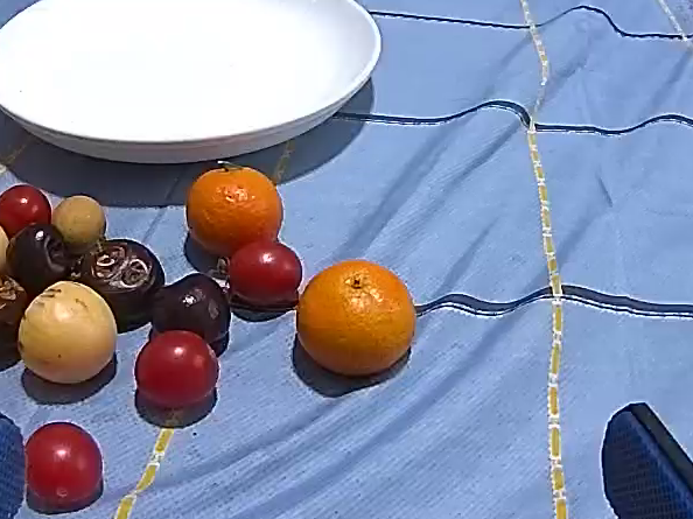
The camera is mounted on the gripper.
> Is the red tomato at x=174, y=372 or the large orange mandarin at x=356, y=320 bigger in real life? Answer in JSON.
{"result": "large orange mandarin"}
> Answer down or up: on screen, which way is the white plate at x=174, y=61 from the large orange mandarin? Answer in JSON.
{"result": "up"}
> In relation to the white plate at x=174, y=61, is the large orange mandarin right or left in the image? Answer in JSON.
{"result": "right"}
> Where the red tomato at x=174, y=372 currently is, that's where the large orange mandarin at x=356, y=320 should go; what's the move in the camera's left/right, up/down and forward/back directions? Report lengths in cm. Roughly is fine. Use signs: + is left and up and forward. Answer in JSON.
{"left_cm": 7, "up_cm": -2, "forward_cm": -1}
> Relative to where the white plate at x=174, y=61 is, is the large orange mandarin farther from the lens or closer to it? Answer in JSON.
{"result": "closer"}
